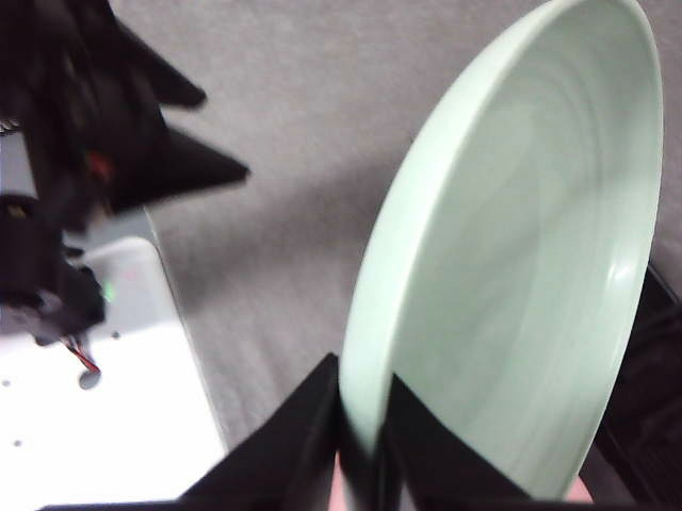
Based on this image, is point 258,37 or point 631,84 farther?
point 258,37

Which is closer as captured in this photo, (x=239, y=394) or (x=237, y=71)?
(x=239, y=394)

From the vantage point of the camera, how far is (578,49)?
0.130m

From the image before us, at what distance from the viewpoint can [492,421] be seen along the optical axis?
6.70 inches

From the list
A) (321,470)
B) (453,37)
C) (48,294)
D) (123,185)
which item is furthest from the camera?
(453,37)

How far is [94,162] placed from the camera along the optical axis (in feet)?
0.727

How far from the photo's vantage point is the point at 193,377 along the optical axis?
1.264 ft

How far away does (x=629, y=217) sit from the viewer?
0.191 meters

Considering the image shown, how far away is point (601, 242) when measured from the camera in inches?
7.61

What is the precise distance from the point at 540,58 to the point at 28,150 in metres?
0.212

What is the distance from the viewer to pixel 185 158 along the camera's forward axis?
0.243 meters

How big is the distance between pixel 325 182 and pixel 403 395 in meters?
0.362

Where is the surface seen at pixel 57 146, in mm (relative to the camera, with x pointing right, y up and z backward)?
(-131, 48, -216)

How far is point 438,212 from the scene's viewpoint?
80mm

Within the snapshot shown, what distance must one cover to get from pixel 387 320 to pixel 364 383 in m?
0.016

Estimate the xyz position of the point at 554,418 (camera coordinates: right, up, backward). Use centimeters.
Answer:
(8.2, -6.6, -19.3)

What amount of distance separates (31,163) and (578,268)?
239 mm

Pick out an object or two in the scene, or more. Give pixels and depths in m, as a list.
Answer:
- green plate (512, 277): 0.166 m
